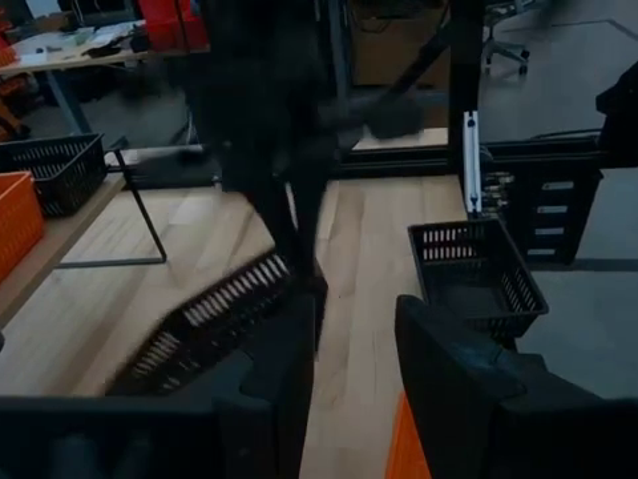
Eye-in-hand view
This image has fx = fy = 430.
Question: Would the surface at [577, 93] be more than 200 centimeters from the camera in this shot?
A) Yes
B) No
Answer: A)

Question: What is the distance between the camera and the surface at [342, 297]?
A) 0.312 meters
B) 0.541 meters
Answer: B)

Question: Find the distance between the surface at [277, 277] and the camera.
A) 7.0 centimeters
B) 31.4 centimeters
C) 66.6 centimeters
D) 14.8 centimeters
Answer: B)

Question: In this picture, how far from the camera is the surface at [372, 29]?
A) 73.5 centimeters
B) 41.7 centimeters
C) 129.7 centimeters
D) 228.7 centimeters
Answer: D)

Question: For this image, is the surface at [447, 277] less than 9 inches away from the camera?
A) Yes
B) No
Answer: B)

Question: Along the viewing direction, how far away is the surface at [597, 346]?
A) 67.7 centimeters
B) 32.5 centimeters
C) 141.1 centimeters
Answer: C)

